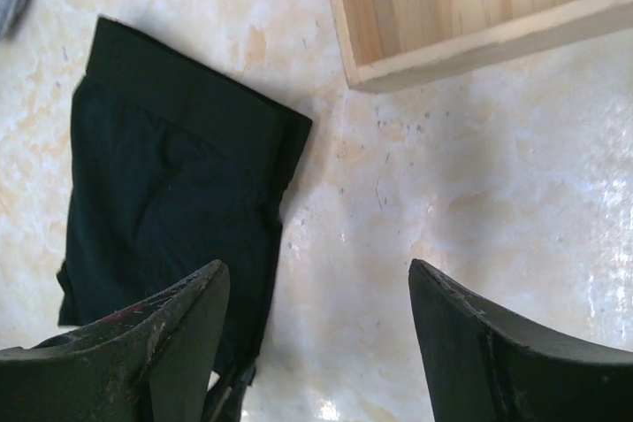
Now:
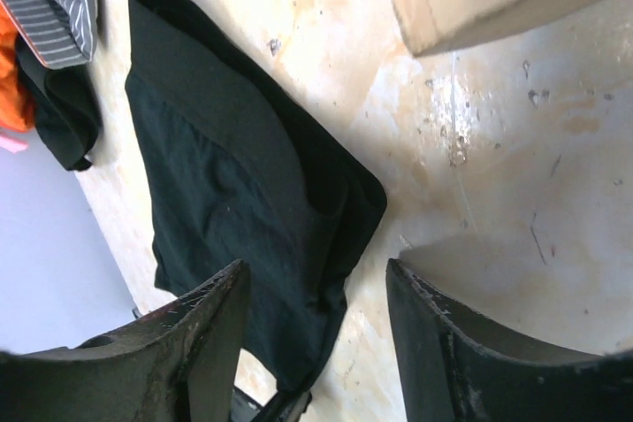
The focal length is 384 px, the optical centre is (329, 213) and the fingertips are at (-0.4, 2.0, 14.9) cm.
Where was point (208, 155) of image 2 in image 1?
[161, 132]
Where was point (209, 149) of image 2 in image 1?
[163, 126]
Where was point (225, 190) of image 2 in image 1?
[172, 166]
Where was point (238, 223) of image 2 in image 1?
[181, 193]
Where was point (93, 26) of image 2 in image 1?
[11, 18]
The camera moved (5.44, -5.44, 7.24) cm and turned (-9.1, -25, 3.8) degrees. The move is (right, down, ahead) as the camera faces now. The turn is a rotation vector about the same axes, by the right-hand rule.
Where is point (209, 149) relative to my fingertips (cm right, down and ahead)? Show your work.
In image 1: (163, 126)
Lens distortion: small
With the camera's turn undone = (163, 126) rotated by (9.1, 25, -3.8) degrees = (330, 74)
Shift in x = 330 − 209 = 121 px
Pixels from centre = 330 − 329 = 1 px
Depth = (focal length × move right − pixels from centre × move ahead) ÷ shift = (384 × 5.44 − 1 × 7.24) ÷ 121 = (2088.96 − 7.24) ÷ 121 = 2081.72 ÷ 121 = 17.2 cm
Right of the camera = (x − centre x) × depth ÷ focal length = (209 − 329) × 17.2 ÷ 384 = -5.4 cm
Down from the camera = (y − centre y) × depth ÷ focal length = (149 − 213) × 17.2 ÷ 384 = -2.9 cm
Offset = (right, down, depth) − fingertips = (-5.4, -2.9, 17.2) − (-0.4, 2.0, 14.9) = (-5.0, -4.9, 2.3) cm
Is that point where the fingertips would close? no
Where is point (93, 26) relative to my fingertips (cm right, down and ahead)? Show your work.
In image 1: (11, 18)
Lens distortion: small
With the camera's turn undone = (11, 18) rotated by (9.1, 25, -3.8) degrees = (204, 3)
Shift in x = 204 − 93 = 111 px
Pixels from centre = 204 − 329 = -125 px
Depth = (focal length × move right − pixels from centre × move ahead) ÷ shift = (384 × 5.44 − (-125) × 7.24) ÷ 111 = (2088.96 − (-905)) ÷ 111 = 2993.96 ÷ 111 = 27.0 cm
Right of the camera ≈ -16.9 cm
Down from the camera ≈ -13.4 cm
Offset = (right, down, depth) − fingertips = (-16.9, -13.4, 27.0) − (-0.4, 2.0, 14.9) = (-16.5, -15.4, 12.1) cm
Is that point where the fingertips would close? no
